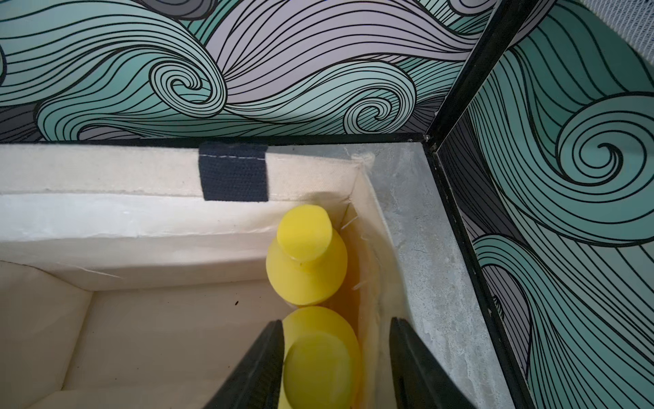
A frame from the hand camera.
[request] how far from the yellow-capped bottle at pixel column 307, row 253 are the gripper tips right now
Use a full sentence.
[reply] From the fingertips, the distance to the yellow-capped bottle at pixel column 307, row 253 comes to 0.036 m.
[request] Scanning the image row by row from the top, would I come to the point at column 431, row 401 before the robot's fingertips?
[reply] No.
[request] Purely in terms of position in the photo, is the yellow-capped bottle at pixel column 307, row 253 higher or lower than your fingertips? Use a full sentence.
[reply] The yellow-capped bottle at pixel column 307, row 253 is higher in the photo.
